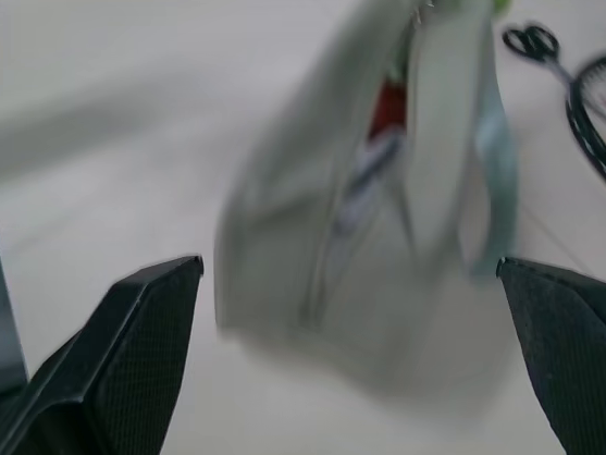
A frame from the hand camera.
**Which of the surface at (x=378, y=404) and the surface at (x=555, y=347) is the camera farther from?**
the surface at (x=378, y=404)

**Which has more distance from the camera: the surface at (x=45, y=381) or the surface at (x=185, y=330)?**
the surface at (x=185, y=330)

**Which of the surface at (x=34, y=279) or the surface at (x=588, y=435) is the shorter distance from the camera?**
the surface at (x=588, y=435)

